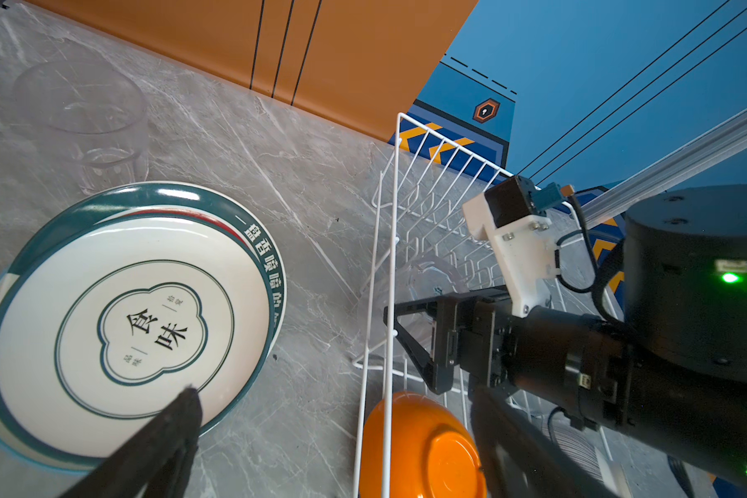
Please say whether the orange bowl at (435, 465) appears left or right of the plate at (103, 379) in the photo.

Right

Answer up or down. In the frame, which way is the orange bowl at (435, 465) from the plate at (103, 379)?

Down

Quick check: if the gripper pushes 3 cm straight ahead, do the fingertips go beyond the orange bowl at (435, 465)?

No

